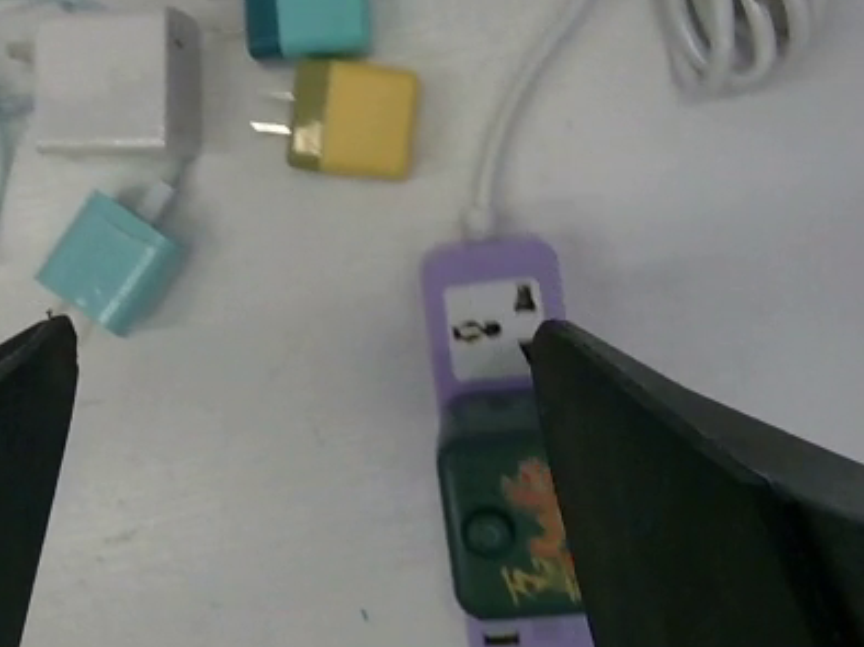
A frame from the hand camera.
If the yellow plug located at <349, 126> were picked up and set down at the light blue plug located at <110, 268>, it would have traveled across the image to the left.
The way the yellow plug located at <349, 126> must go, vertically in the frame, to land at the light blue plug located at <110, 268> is down.
